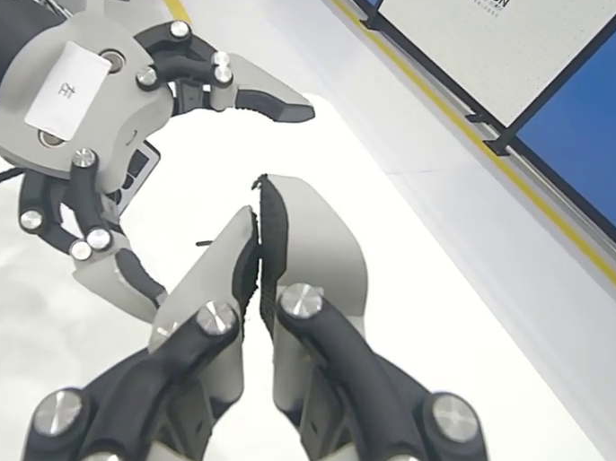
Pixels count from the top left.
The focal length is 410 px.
Q: What would a ruler say the white label at (66, 96) is, lengthwise in centimetres? No need to be exact.
A: around 4 cm
Q: Is the breadth of the white label at (66, 96) smaller than 4.5 cm? Write 1 for yes and 0 for no.
A: 1
Q: How far does the white label at (66, 96) lie from the point of view of this shot in centimetres? No need to be exact.
A: Approximately 19 cm.
